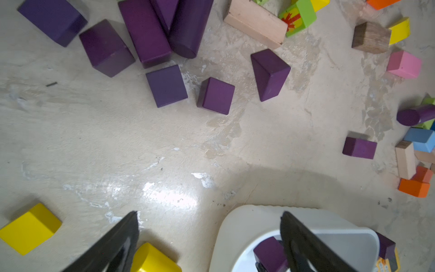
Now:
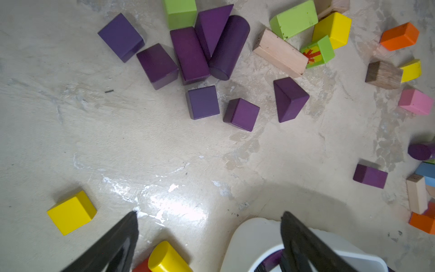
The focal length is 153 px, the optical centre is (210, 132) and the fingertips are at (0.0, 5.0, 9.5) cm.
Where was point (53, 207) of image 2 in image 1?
[5, 226]
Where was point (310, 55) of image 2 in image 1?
[290, 20]
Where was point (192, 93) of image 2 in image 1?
[150, 76]
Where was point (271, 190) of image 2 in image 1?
[258, 175]
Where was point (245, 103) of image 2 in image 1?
[217, 83]
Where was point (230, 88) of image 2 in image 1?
[202, 68]
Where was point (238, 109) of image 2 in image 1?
[209, 90]
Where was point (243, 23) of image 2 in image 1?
out of view
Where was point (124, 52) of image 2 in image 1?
[58, 33]
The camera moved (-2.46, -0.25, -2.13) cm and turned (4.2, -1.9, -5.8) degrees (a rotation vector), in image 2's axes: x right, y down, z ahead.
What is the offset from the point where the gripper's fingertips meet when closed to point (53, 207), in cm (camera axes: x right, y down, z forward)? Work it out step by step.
Match in image 1: (5, 226)
Lens distortion: small
With the camera's turn undone = (5, 226) rotated by (-4.2, 1.9, 5.8) degrees = (2, 216)
Parallax in x = 2 - 53 = -51 px
Pixels from centre = 2 - 210 = -208 px
Depth = (focal length * move right - pixels from centre * move ahead) / parallax = (153 * (-2.46) - (-208) * (-2.13)) / (-51) = (-376.38 - 443.04) / (-51) = -819.42 / (-51) = 16.1 cm
Right of the camera ≈ -16.6 cm
Down from the camera ≈ 7.6 cm
From the fingertips = (right, down, depth) - fingertips = (-16.6, 7.6, 16.1) - (0.0, 5.0, 9.5) = (-16.6, 2.6, 6.6) cm
Between the fingers? no
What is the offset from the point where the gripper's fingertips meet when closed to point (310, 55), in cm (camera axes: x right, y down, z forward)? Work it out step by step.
Match in image 1: (290, 20)
Lens distortion: small, but non-square pixels can throw off triangulation
Depth by eye ≈ 20.7 cm
Right of the camera ≈ 13.7 cm
Down from the camera ≈ -9.8 cm
From the fingertips = (right, down, depth) - fingertips = (13.7, -9.8, 20.7) - (0.0, 5.0, 9.5) = (13.7, -14.8, 11.2) cm
Between the fingers? no
